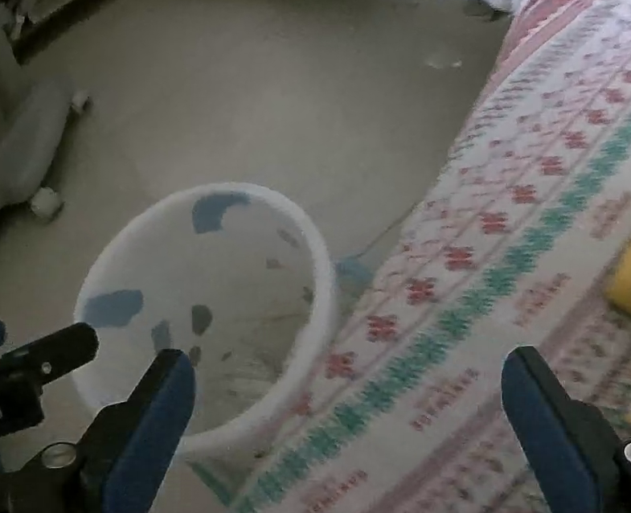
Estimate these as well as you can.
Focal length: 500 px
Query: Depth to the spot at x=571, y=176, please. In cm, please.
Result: about 26.0 centimeters
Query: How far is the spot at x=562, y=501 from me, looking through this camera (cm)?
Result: about 7.4 centimeters
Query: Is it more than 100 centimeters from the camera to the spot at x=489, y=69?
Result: no
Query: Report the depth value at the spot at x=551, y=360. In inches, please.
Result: about 8.4 inches
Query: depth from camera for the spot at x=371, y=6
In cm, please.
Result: about 93.8 centimeters
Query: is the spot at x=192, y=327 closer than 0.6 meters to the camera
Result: yes
